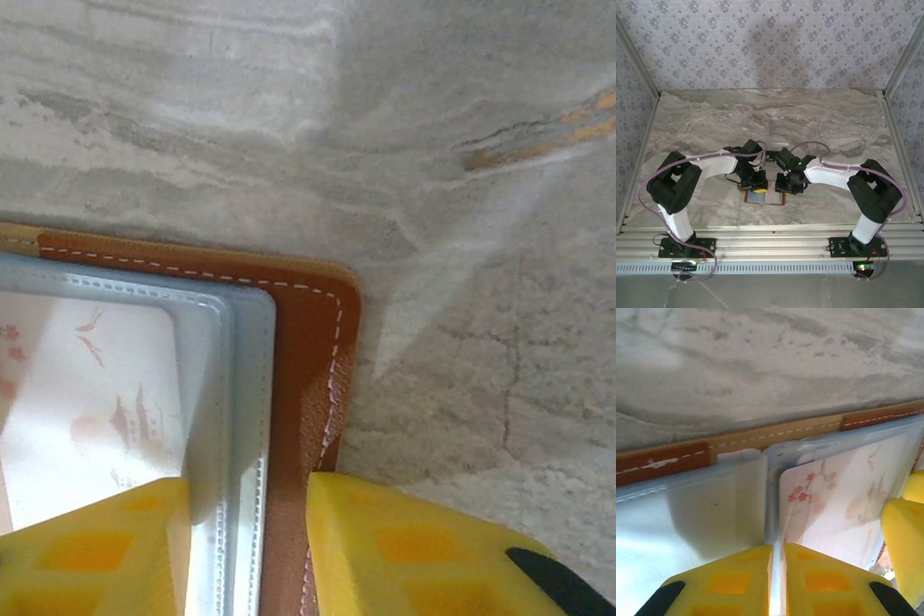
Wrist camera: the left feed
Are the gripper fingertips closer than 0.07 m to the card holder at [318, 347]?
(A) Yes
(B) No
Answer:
(A) Yes
